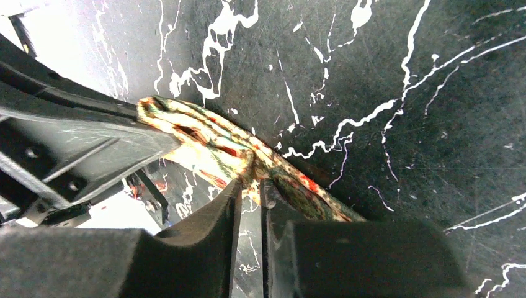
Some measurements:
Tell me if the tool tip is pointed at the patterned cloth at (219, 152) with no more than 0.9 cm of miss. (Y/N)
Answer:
N
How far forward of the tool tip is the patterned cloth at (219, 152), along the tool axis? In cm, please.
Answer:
1.3 cm
